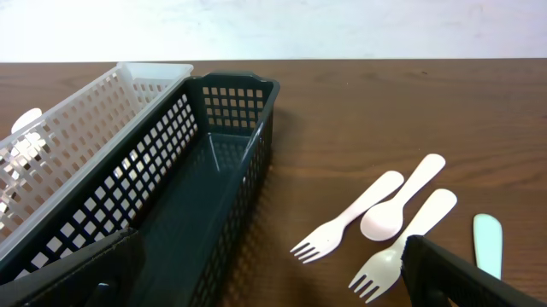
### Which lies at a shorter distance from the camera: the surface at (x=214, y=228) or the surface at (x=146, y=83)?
the surface at (x=214, y=228)

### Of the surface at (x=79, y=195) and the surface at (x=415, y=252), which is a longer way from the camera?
the surface at (x=79, y=195)

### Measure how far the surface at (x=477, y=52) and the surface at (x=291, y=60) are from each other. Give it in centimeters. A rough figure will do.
35 cm

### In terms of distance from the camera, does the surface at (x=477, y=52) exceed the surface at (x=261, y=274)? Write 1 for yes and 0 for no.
1

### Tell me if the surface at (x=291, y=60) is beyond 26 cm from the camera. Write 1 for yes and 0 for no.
1

